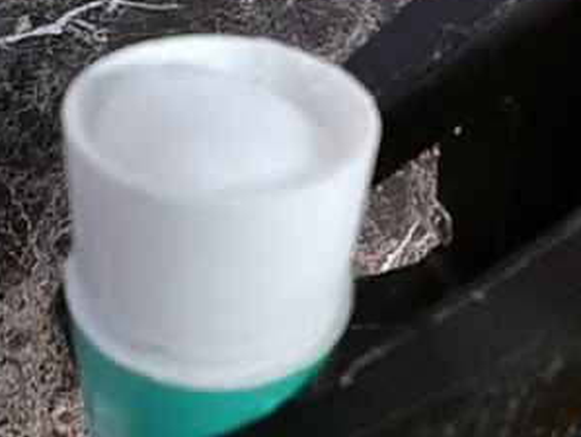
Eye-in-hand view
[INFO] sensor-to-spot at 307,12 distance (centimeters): 44.7
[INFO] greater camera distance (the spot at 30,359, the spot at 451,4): spot at 30,359
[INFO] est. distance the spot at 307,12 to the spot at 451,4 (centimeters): 38.4
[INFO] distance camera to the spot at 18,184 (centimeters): 27.8
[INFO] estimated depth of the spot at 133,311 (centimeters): 4.9
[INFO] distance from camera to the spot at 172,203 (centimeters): 4.3
